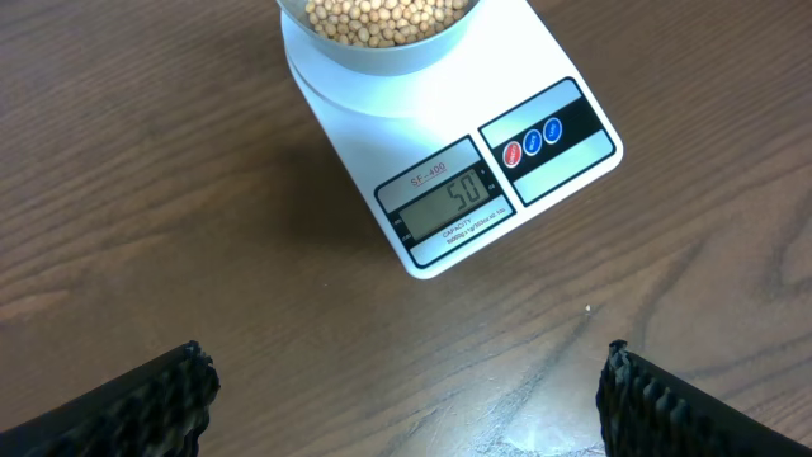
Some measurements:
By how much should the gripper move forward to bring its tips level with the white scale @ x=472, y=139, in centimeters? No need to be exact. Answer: Approximately 17 centimeters.
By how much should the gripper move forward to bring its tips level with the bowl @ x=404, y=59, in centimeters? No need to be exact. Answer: Approximately 15 centimeters.
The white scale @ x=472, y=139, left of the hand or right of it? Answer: Right.
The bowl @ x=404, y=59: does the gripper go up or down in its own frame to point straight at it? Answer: Up.
